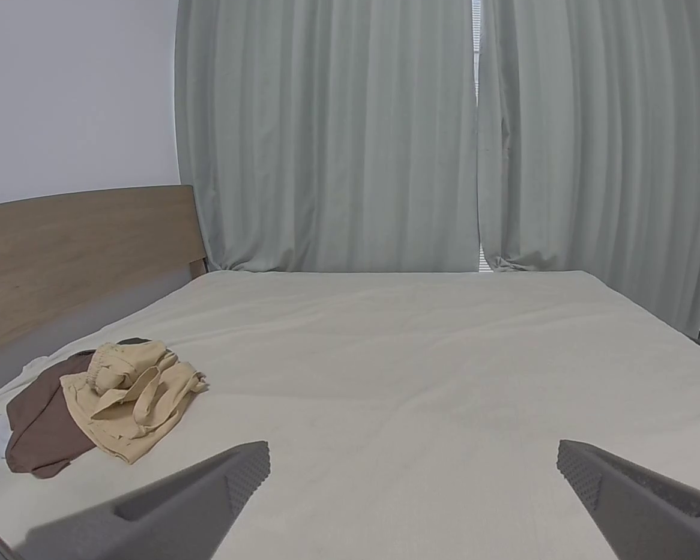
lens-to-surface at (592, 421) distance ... 38.7cm
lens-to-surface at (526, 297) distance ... 98.5cm
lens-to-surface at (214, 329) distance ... 93.4cm
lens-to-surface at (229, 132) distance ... 147.5cm
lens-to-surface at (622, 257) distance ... 112.9cm
